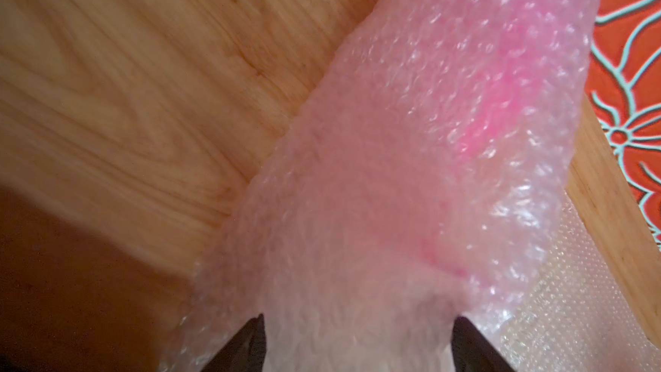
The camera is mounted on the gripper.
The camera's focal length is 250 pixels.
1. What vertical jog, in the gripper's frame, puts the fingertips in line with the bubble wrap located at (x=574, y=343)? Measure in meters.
Shift 0.162 m down.
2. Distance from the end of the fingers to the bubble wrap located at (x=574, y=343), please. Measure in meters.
I'd put it at 0.292 m.
